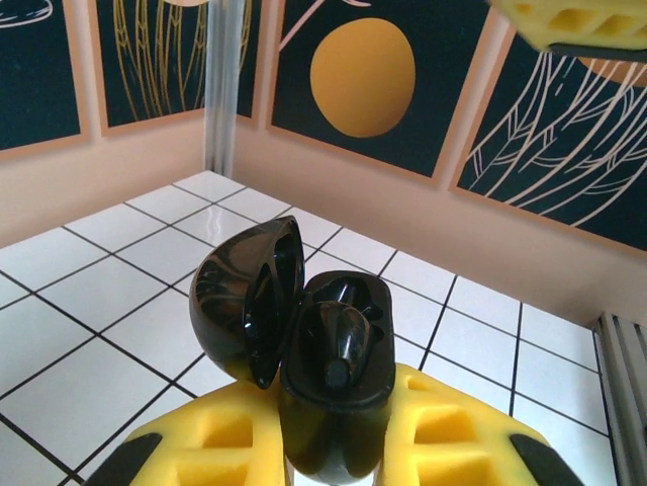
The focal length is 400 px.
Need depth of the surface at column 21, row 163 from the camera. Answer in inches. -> About 18.9 in from the camera.
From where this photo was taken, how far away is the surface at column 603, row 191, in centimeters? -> Roughly 55.4 cm from the viewpoint.
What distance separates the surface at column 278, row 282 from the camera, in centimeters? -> Depth: 8.3 cm.
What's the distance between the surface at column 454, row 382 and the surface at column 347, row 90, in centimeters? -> approx 47.0 cm
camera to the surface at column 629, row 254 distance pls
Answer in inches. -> About 22.4 in.
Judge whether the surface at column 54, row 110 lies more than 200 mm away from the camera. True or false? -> true
